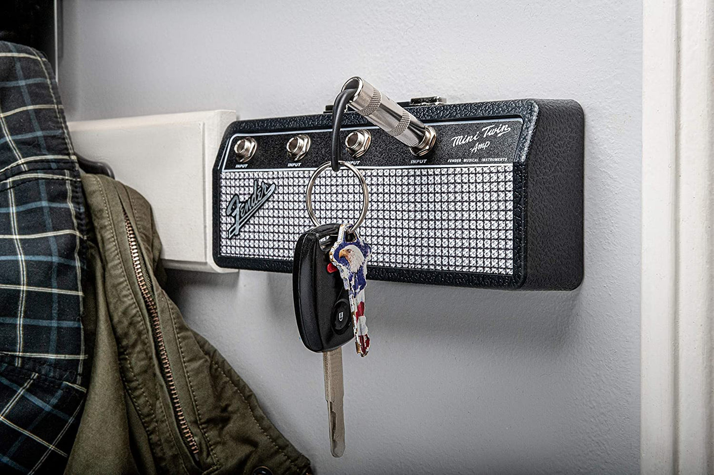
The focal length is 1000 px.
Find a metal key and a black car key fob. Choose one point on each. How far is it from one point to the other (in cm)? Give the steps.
Metal key: at (353, 279), depth ≈ 42.4 cm
Black car key fob: at (320, 293), depth ≈ 41.8 cm
Difference in the image plane ≈ 1.5 cm
Depth difference = 42.4 - 41.8 = 0.6 cm
Total distance = sqrt(difference in the image plane^2 + depth difference^2) = sqrt(1.5^2 + 0.6^2) = 1.6 cm
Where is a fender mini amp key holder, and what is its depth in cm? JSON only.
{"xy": [415, 193], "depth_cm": 44.6}
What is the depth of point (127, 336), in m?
0.518
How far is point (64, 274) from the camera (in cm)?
50.7
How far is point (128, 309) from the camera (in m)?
0.520
